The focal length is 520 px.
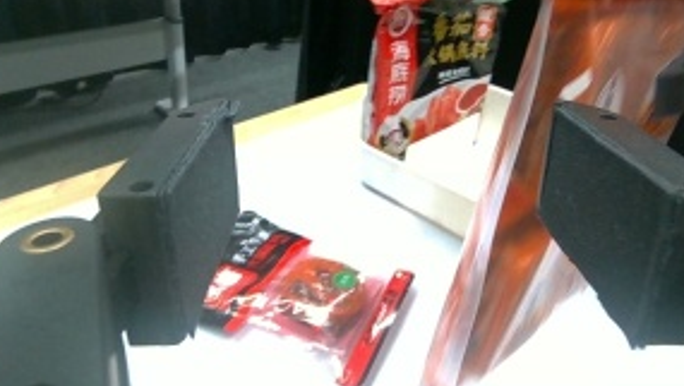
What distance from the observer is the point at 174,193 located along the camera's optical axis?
0.076 m

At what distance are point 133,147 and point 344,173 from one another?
58.47 inches

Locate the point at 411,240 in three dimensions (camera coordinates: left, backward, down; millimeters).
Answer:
(-61, -454, 41)

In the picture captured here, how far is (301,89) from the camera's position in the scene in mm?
1674

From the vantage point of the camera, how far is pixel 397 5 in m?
0.411

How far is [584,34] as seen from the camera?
139 mm

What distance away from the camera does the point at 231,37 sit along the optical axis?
2568mm

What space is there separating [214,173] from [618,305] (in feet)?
0.235

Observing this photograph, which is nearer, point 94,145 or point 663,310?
point 663,310

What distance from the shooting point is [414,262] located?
43.1 cm

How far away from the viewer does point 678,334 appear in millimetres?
79

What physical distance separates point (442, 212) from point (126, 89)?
6.793 ft

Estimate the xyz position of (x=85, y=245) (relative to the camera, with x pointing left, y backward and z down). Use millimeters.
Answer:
(34, -70, 7)

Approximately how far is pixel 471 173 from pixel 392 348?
0.253 metres

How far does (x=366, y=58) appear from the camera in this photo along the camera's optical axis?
5.216 ft

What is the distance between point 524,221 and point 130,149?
1831mm

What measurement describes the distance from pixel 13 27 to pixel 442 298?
78.73 inches

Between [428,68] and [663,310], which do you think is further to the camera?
[428,68]

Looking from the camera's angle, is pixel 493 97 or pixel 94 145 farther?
pixel 94 145

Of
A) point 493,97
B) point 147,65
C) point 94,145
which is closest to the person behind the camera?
point 493,97

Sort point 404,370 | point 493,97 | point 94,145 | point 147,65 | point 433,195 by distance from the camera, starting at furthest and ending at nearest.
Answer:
point 147,65
point 94,145
point 493,97
point 433,195
point 404,370

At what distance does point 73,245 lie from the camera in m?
0.070

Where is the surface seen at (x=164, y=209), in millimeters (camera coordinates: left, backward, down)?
(25, -74, 2)
